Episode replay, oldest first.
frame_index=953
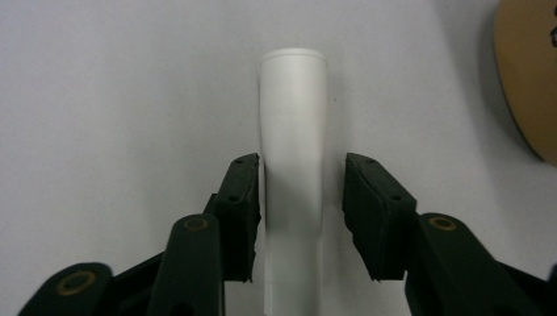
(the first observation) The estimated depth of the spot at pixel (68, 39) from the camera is 11.9 centimeters.
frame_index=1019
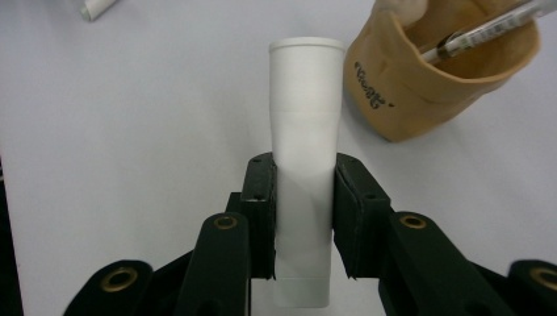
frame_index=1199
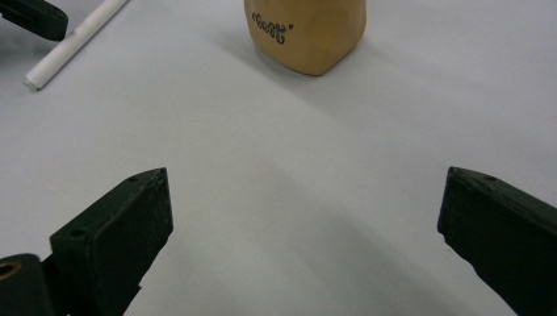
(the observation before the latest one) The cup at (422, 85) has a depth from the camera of 13.8 centimeters.
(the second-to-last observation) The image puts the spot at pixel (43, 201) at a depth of 18.7 centimeters.
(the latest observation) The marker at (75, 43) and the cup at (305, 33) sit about 21.8 centimeters from each other.
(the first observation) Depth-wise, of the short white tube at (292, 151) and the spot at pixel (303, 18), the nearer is the short white tube at (292, 151).
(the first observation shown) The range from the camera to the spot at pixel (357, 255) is 11.3 centimeters.
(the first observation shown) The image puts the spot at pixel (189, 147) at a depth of 11.6 centimeters.
